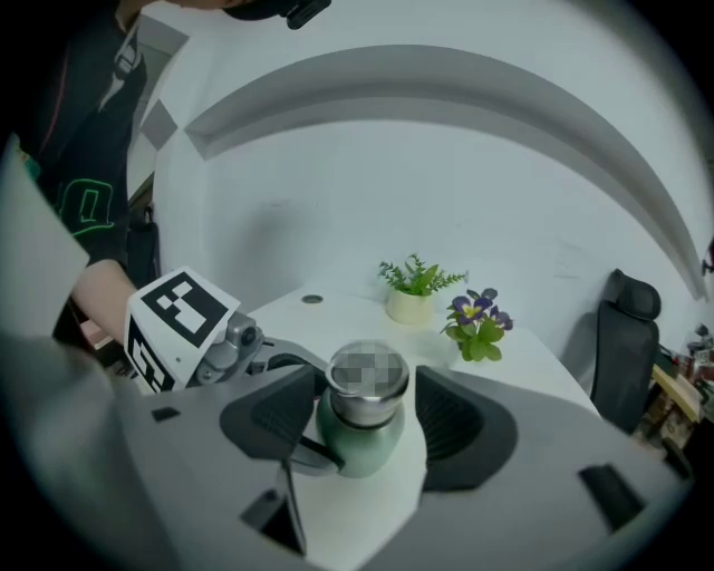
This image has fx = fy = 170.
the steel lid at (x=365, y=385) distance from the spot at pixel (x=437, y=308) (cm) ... 48.0
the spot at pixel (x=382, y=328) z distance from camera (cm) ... 39.8
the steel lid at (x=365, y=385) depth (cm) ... 8.7
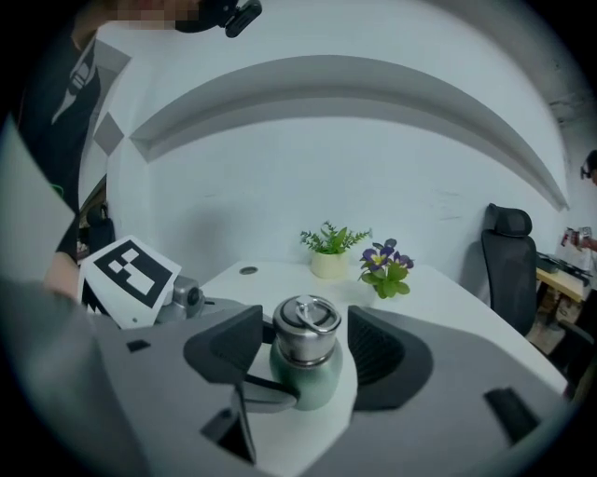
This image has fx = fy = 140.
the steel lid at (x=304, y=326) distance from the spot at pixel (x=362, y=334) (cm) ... 3.9
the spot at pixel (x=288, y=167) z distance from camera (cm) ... 49.2
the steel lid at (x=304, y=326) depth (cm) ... 8.8
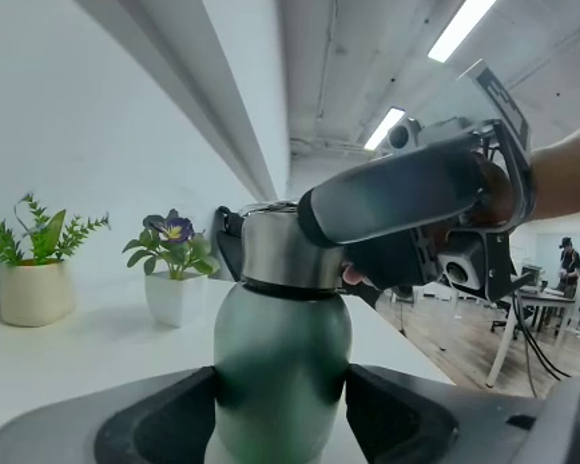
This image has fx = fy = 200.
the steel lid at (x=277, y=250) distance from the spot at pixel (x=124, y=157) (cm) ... 57.2
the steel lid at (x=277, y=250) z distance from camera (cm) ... 7.5
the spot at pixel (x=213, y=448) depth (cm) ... 7.1
